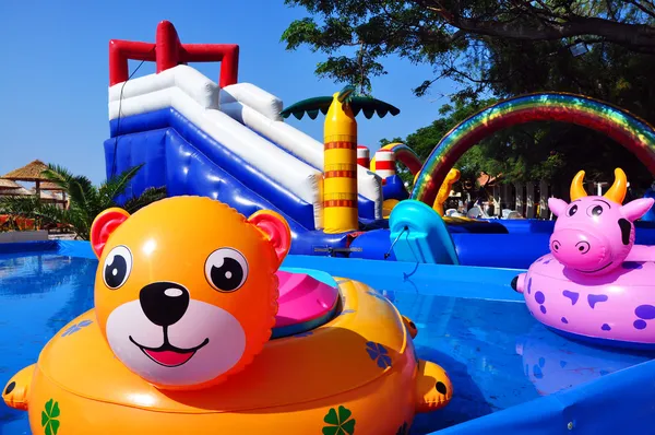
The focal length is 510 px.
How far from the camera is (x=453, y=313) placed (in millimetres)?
3924

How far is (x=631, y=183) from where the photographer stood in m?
13.8

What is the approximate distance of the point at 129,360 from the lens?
1.31m

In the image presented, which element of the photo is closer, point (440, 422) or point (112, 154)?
point (440, 422)

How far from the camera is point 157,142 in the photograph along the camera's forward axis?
8.41m

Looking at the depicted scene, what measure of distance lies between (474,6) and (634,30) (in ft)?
5.85

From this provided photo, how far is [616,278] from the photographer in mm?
2773

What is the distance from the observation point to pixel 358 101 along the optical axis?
22.4 feet

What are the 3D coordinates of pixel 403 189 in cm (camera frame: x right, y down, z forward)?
(180, -66, 1214)

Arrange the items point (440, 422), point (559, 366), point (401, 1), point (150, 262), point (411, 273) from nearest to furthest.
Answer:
point (150, 262) → point (440, 422) → point (559, 366) → point (411, 273) → point (401, 1)

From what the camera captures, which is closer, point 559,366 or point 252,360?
point 252,360

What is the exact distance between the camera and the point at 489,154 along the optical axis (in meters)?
14.1

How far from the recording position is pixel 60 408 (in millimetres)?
1435

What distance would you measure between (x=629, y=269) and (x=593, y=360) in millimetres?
532

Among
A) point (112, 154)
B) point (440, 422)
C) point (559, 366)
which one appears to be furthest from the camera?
point (112, 154)

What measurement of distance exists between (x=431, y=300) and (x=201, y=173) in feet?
14.8

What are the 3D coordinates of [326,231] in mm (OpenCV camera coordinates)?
(-7, 174, 6520)

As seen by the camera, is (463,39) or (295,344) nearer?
(295,344)

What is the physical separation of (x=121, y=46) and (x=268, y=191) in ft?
14.6

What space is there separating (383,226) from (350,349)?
5772mm

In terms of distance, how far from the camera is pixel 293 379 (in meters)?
1.44

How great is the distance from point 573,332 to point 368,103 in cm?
468

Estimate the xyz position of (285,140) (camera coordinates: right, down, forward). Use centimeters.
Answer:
(-68, -124, 825)
